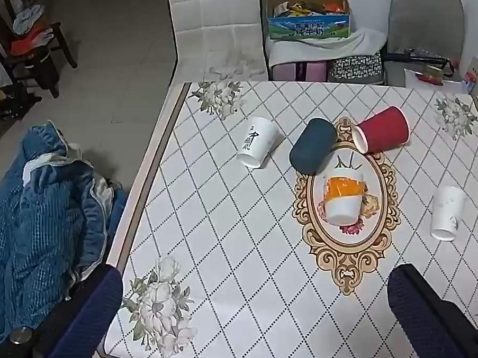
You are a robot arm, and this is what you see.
the patterned table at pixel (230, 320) vs the blue quilt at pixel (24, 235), which is further away
blue quilt

Compare the depth of the plain white cup at pixel (447, 212) and the dark teal cup at pixel (313, 146). Which is farther?
dark teal cup

Before the grasp: does the dark teal cup at pixel (313, 146) fit within a 20cm grip aperture? (Y/N)
Y

Work out how long the dark teal cup at pixel (313, 146) is. Give it in centimeters.
12.6

How far back from the lens is the red ribbed cup at pixel (384, 128)? Give it in centimeters.
63.6

